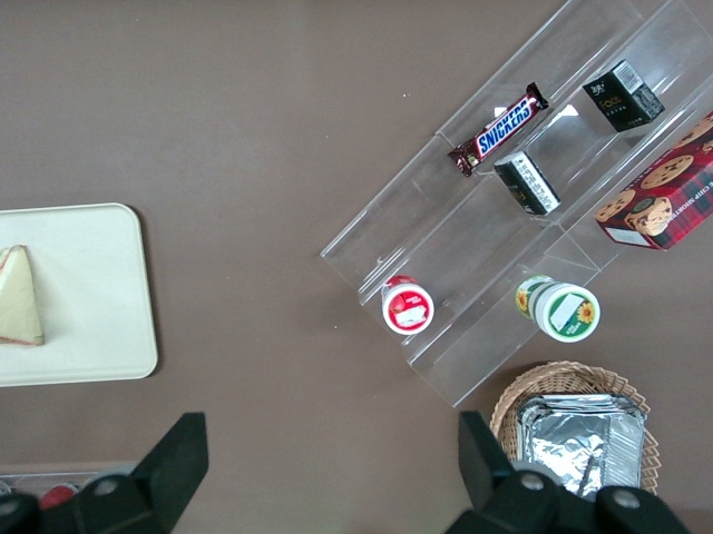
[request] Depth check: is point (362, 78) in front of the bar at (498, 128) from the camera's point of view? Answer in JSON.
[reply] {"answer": false}
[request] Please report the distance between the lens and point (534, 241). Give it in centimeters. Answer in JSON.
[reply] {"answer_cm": 60.3}
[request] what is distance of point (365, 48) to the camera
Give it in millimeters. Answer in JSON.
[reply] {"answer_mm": 584}
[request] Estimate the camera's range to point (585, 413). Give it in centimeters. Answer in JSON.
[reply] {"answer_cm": 60.1}
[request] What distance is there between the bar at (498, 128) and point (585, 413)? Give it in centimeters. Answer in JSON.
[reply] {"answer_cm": 39.9}
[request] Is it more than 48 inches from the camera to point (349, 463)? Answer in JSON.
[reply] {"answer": false}
